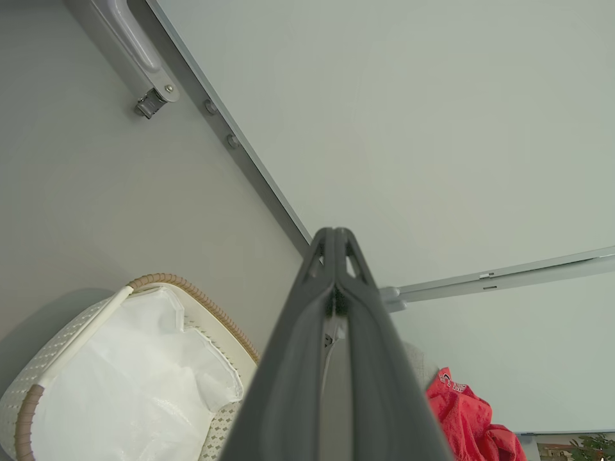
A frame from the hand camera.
**Let me know the depth of point (82, 121).**
about 49.9 cm

**If I drew a straight line from point (250, 355) to point (467, 15), how long would it be?**
about 64.9 cm

**How far is point (110, 161) away from point (121, 284)?**
about 20.5 cm

**Quick one: depth of point (110, 161)?**
about 52.5 cm

**which of point (558, 213) and point (121, 284) does the camera see from farther away**
point (558, 213)

